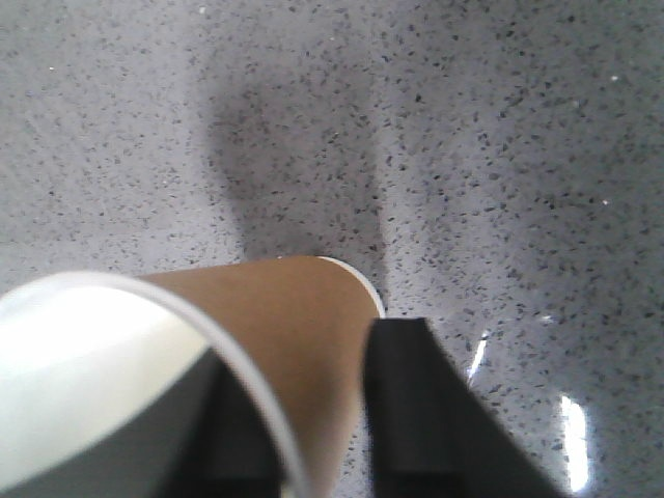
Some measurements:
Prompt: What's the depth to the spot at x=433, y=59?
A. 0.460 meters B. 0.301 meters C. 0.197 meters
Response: C

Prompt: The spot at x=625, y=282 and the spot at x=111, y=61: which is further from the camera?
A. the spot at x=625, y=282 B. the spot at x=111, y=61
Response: B

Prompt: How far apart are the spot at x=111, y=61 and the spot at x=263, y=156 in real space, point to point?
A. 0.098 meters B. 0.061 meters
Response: A

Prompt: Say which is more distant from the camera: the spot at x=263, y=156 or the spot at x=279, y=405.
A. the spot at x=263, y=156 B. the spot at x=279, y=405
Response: A

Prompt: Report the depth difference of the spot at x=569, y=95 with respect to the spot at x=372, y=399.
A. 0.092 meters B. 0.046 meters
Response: A

